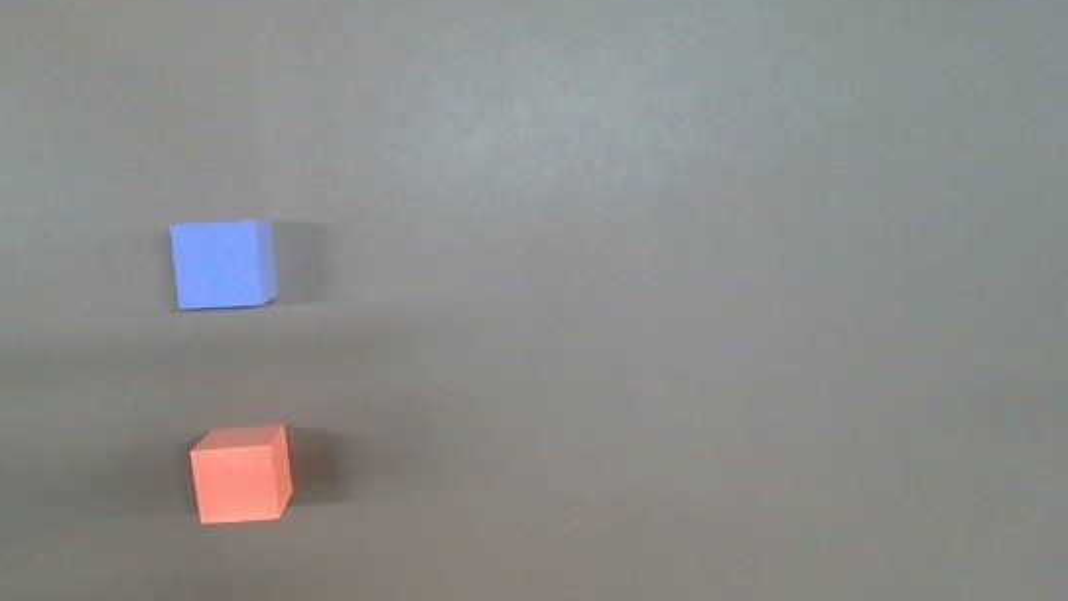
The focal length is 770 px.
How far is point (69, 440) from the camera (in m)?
0.642
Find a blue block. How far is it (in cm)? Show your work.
Position in the image: (225, 263)
Edge pixels: (221, 223), (225, 306)
Size in pixels = sqrt((225 - 221)^2 + (306 - 223)^2) = 83 px
Real size ≈ 5.9 cm
Distance = focal length * real size / size in pixels = 770 * 5.9 / 83 = 54.7 cm
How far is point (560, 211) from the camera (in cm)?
60.3
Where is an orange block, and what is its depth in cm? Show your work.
Position in the image: (243, 475)
Edge pixels: (194, 478), (289, 471)
Size in pixels = sqrt((289 - 194)^2 + (478 - 471)^2) = 95 px
Real size ≈ 7.3 cm
Distance = focal length * real size / size in pixels = 770 * 7.3 / 95 = 59.2 cm
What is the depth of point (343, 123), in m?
0.584
